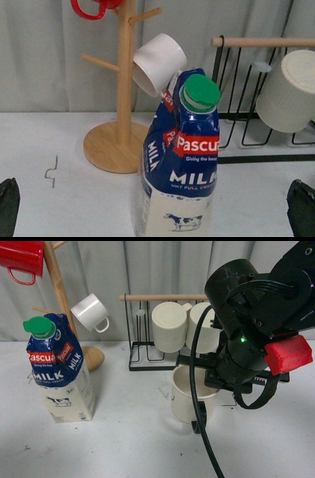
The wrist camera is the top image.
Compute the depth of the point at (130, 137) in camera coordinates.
53.4 centimetres.

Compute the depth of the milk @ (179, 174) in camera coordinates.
29.0 centimetres.

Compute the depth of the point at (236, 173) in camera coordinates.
50.8 centimetres.

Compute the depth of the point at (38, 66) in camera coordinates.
52.6 centimetres.

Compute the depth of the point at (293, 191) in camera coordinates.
10.4 centimetres.

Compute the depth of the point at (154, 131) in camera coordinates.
34.8 centimetres.

